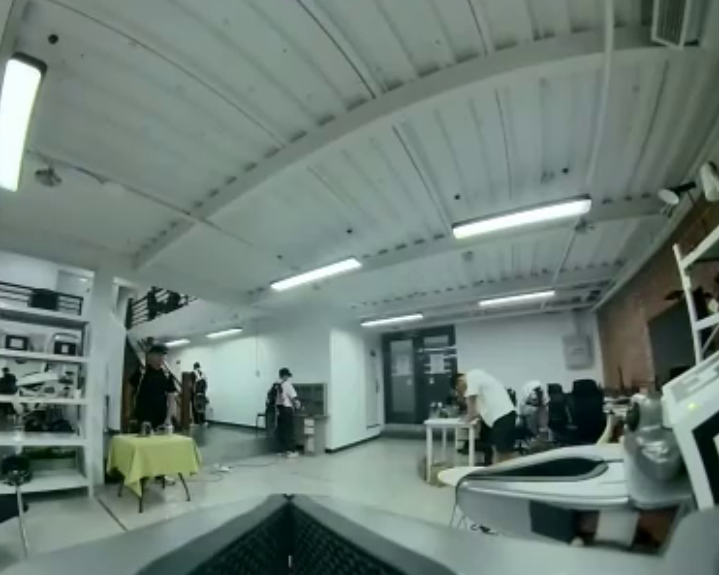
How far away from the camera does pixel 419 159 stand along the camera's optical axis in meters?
2.46

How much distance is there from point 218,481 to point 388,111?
13.187 feet

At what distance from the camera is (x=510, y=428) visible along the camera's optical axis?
121.89 inches

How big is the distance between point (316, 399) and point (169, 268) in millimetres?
3353

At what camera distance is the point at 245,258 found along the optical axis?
3.76 metres

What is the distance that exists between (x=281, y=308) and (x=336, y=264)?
9.234 feet

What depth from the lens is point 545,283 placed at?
16.312ft

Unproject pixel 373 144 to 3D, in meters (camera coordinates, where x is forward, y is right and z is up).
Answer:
(2.253, 0.130, 1.098)

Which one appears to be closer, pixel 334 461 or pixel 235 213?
pixel 235 213

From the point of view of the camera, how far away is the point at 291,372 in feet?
17.56

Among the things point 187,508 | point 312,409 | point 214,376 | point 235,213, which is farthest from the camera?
point 214,376

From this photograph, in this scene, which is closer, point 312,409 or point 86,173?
point 86,173

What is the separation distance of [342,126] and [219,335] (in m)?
5.61

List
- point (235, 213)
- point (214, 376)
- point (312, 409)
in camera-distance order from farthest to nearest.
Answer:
point (214, 376), point (312, 409), point (235, 213)

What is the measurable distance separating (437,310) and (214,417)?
17.866 feet

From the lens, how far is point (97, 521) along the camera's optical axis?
3.986ft

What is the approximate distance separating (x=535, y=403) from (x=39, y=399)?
6.52m

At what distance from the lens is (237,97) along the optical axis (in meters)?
1.68

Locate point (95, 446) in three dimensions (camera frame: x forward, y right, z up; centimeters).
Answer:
(202.7, -282.9, -162.8)

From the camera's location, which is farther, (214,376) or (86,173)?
(214,376)

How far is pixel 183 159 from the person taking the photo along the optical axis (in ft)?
6.66

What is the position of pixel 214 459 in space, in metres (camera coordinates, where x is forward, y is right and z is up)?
(3.516, -2.142, -2.579)

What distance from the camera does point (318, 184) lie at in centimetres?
263.5
